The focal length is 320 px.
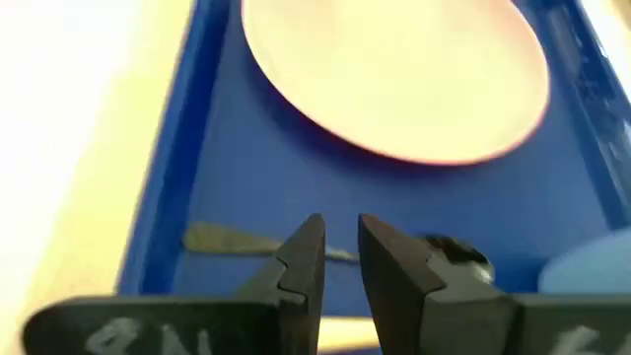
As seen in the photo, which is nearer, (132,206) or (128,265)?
(128,265)

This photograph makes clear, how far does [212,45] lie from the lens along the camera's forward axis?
0.22 meters

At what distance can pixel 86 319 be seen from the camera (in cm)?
3.4

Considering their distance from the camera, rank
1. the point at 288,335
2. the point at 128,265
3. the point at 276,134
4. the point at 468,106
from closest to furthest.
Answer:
1. the point at 288,335
2. the point at 128,265
3. the point at 276,134
4. the point at 468,106

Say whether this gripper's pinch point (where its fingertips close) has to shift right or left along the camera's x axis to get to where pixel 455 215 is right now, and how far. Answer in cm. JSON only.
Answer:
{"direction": "right", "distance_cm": 8.4}

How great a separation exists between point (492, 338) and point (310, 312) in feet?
0.12

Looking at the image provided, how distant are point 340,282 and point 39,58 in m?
0.24

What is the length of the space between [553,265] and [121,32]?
1.081ft

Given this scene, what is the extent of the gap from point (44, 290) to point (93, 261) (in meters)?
0.02

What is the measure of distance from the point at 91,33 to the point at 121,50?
0.087 feet

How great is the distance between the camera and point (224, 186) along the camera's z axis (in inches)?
7.68

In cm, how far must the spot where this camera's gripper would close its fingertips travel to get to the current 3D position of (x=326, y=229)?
8.9

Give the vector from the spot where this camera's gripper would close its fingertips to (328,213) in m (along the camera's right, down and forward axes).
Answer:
(-0.003, 0.003, 0.091)

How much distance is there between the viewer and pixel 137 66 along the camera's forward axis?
22.0 cm

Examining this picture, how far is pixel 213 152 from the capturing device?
20.3 cm

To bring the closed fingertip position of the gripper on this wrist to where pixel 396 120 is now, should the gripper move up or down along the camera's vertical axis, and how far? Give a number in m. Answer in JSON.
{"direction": "up", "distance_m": 0.061}

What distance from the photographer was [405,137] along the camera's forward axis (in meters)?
0.21

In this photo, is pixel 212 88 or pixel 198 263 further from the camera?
pixel 212 88

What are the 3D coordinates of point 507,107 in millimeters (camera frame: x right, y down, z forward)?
(146, -54, 242)

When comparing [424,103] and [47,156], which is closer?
[47,156]

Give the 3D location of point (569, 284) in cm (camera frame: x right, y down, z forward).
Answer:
(13.8, 5.8, 17.2)

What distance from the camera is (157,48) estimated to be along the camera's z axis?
229 millimetres

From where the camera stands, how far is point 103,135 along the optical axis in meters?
0.20

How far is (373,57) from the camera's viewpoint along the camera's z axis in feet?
0.83

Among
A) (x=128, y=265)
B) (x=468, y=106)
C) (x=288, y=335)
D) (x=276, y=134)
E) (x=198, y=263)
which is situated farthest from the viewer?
(x=468, y=106)

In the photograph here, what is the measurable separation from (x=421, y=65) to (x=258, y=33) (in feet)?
0.44

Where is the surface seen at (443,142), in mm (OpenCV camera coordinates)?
(86, -25, 217)
